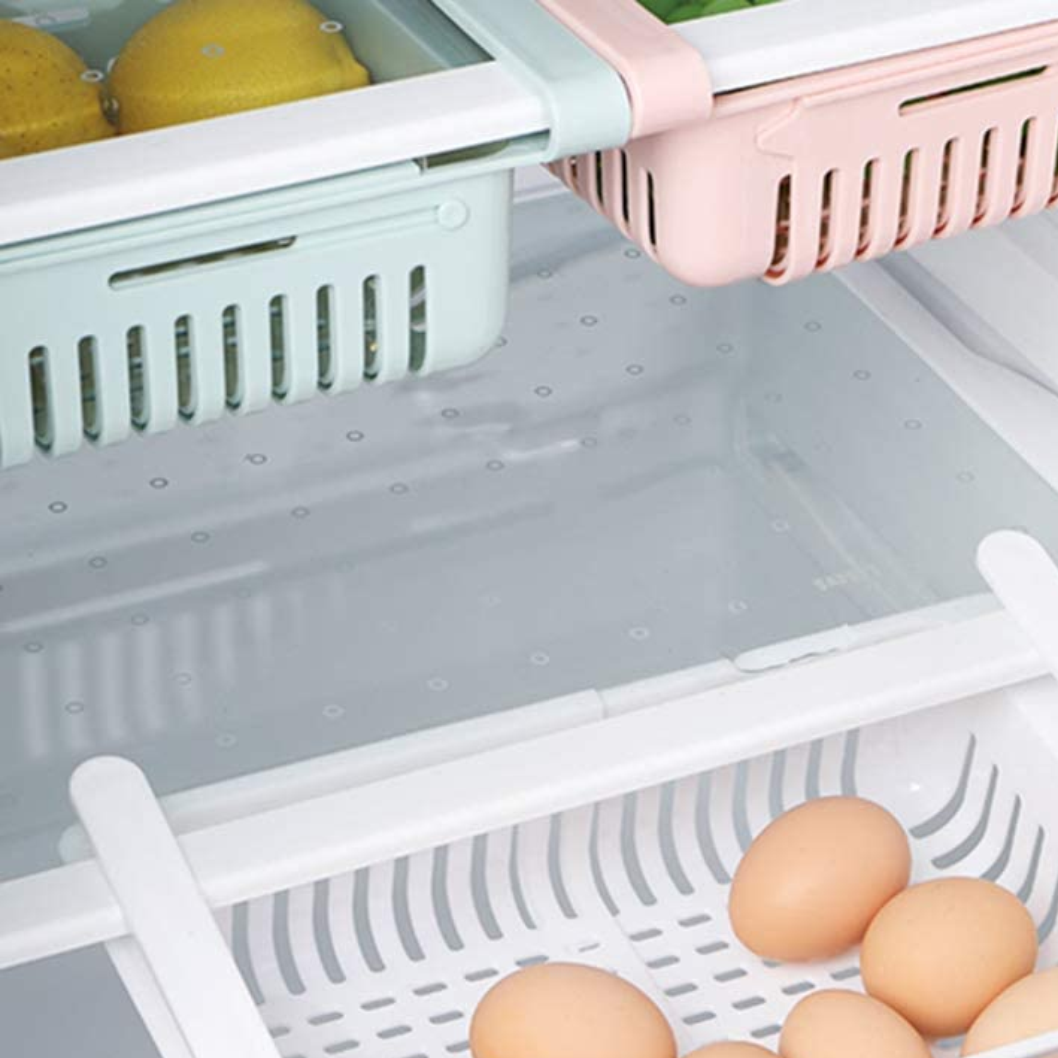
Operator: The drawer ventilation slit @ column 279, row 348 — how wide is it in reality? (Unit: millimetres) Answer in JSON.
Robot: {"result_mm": 6}
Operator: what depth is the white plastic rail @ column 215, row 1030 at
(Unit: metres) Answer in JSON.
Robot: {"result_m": 0.958}
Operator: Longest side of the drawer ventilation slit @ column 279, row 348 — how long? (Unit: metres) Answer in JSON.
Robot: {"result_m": 0.028}
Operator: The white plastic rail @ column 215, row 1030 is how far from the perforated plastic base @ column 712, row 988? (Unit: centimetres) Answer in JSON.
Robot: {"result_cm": 18.1}
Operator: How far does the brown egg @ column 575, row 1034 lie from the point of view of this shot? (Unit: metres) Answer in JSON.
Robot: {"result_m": 1.026}
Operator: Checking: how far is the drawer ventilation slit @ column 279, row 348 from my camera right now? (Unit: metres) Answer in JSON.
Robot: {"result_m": 1.019}
